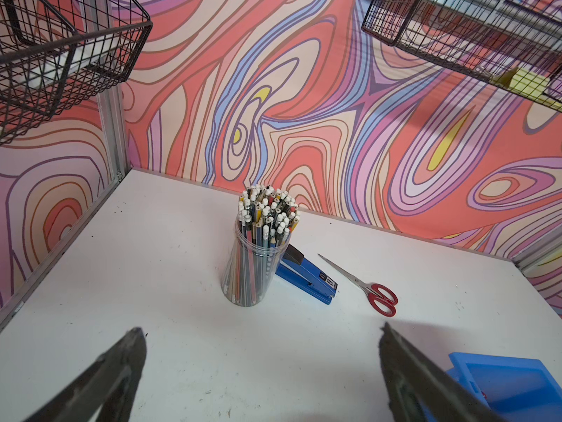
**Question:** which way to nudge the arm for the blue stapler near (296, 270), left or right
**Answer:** Right

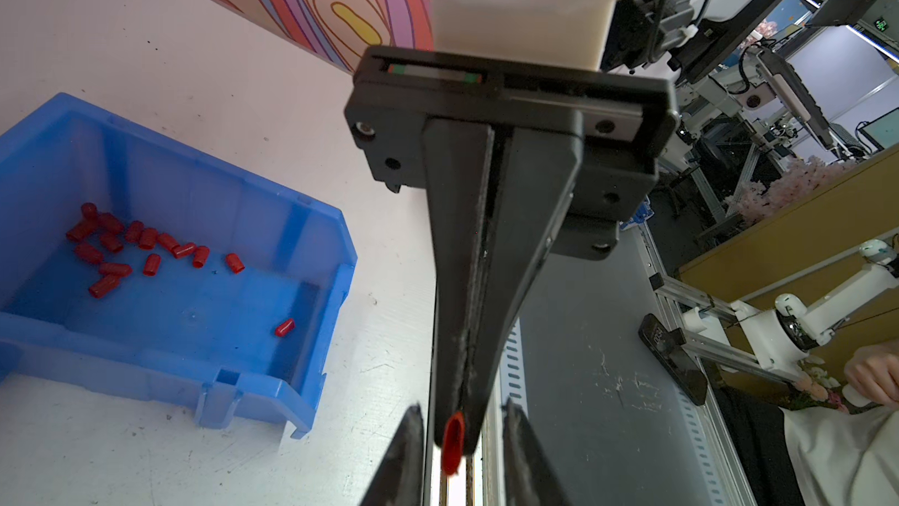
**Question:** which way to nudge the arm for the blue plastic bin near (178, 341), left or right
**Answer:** Left

